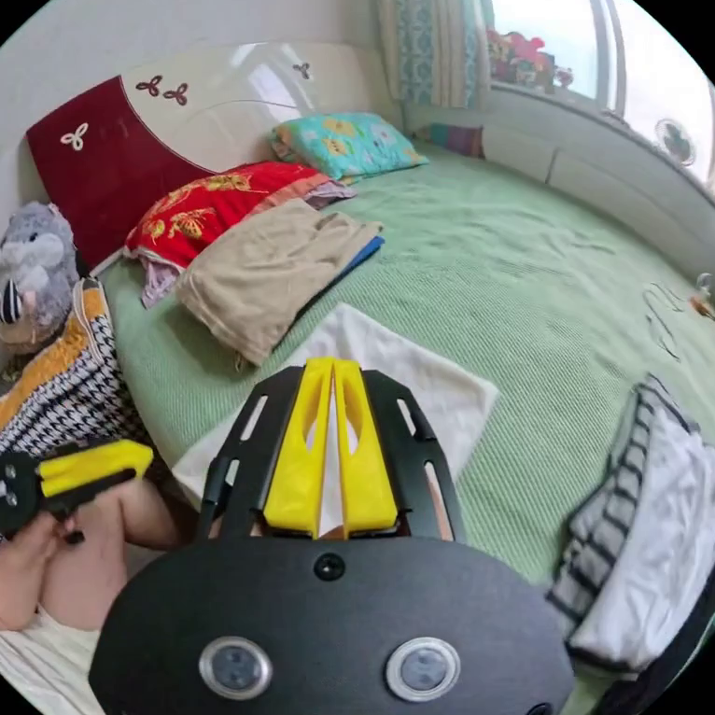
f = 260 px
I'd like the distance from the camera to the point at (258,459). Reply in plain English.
The distance from the camera to the point at (258,459) is 6.9 centimeters.
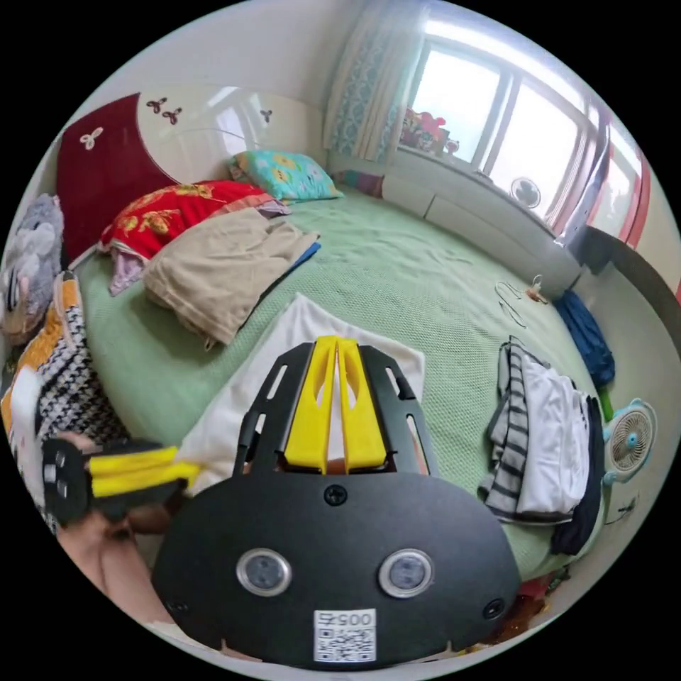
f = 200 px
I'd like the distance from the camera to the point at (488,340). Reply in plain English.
The distance from the camera to the point at (488,340) is 39.2 centimeters.
